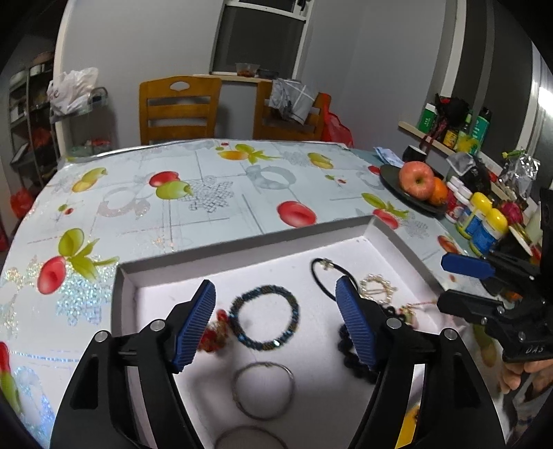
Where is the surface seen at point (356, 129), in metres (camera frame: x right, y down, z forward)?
(0.508, -0.634, 1.184)

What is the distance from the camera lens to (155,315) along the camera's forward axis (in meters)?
0.15

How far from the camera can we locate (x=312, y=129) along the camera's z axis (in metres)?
1.11

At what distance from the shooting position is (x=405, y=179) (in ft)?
1.25

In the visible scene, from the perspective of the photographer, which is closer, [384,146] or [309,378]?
[309,378]

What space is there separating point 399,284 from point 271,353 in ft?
0.58

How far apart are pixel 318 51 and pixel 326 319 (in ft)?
4.75

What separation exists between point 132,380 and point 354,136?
144.7 centimetres

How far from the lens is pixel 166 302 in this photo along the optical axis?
160mm

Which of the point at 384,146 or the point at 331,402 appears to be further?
the point at 384,146

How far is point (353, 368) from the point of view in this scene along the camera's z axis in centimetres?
14.3

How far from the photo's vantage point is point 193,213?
0.849 ft

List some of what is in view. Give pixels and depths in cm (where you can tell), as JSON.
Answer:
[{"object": "blue beaded bracelet", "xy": [264, 318]}, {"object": "black bead bracelet", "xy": [353, 355]}, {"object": "shallow white tray", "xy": [241, 246], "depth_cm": 19.0}, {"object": "dark plate", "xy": [407, 198], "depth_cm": 39.0}]

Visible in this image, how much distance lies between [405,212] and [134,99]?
4.173ft

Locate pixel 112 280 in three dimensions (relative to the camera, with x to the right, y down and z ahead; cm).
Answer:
(-16.3, 5.2, 16.0)

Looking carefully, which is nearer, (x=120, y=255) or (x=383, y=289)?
(x=120, y=255)

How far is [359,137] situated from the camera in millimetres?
1179

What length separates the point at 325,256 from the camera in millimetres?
239
